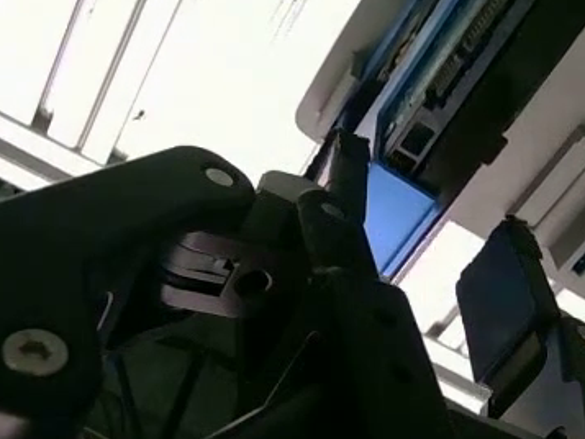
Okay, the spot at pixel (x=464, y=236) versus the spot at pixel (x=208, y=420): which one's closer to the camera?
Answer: the spot at pixel (x=464, y=236)
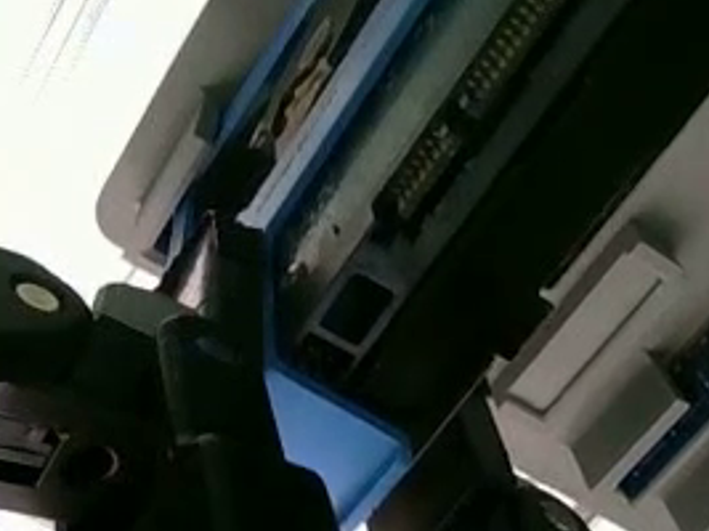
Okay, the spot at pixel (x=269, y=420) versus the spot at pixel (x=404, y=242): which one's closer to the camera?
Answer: the spot at pixel (x=269, y=420)
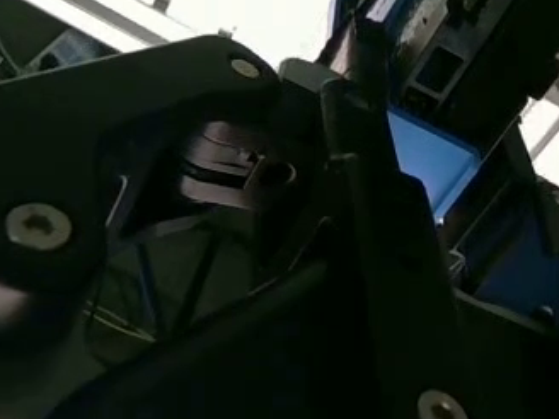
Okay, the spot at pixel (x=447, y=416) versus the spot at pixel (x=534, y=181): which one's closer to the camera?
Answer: the spot at pixel (x=447, y=416)
